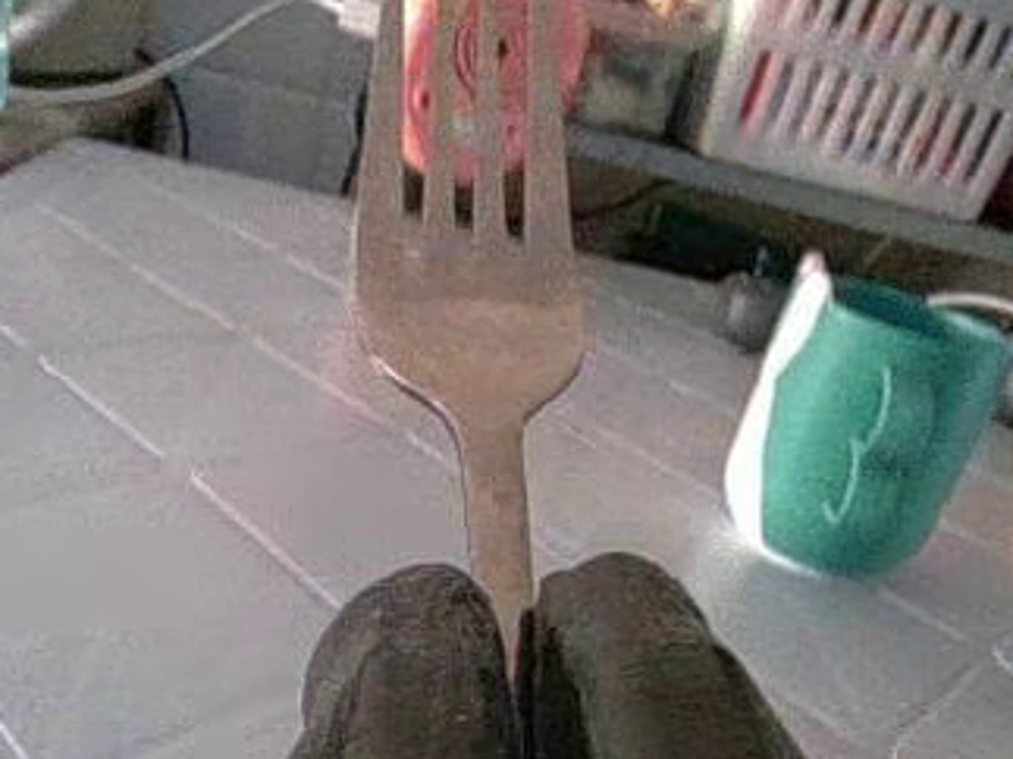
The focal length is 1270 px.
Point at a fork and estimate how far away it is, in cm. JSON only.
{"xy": [468, 308], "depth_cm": 13.5}
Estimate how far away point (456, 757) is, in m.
0.069
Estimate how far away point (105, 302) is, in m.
0.542
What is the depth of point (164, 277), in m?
0.599
